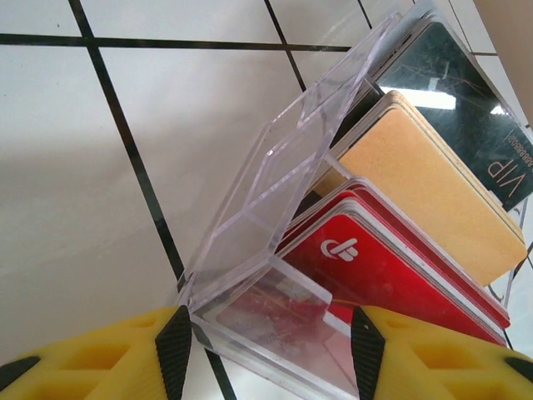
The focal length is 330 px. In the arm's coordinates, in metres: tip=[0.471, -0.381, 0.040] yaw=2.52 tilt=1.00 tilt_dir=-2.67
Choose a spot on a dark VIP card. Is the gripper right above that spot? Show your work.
Dark VIP card: pixel (466, 108)
Where the gripper would land: (247, 322)
Gap right in the picture: about 0.056 m
Gap up in the picture: about 0.072 m
Picture right, in the arm's axes = (cos(yaw), sin(yaw)) = (cos(2.52), sin(2.52)) = (-0.813, 0.582)
Picture up, in the arm's axes = (-sin(yaw), cos(yaw)) = (-0.582, -0.813)
Move = gap right * picture right + gap up * picture up = 0.056 * (-0.813, 0.582) + 0.072 * (-0.582, -0.813) = (-0.087, -0.026) m
Goal = tip + move = (0.471, -0.381) + (-0.087, -0.026) = (0.384, -0.407) m
Length of the move = sqrt((-0.087)^2 + (-0.026)^2) = 0.091 m
Lined up (within 0.02 m)? 0.091 >= 0.02, so no
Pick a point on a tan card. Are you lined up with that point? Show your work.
Tan card: pixel (425, 200)
Where the gripper would land: (247, 322)
Gap right in the picture: about 0.043 m
Gap up in the picture: about 0.038 m
Picture right, in the arm's axes = (cos(yaw), sin(yaw)) = (cos(2.52), sin(2.52)) = (-0.813, 0.582)
Picture up, in the arm's axes = (-sin(yaw), cos(yaw)) = (-0.582, -0.813)
Move = gap right * picture right + gap up * picture up = 0.043 * (-0.813, 0.582) + 0.038 * (-0.582, -0.813) = (-0.057, -0.006) m
Goal = tip + move = (0.471, -0.381) + (-0.057, -0.006) = (0.414, -0.387) m
Length of the move = sqrt((-0.057)^2 + (-0.006)^2) = 0.057 m
Lined up (within 0.02 m)? 0.057 >= 0.02, so no
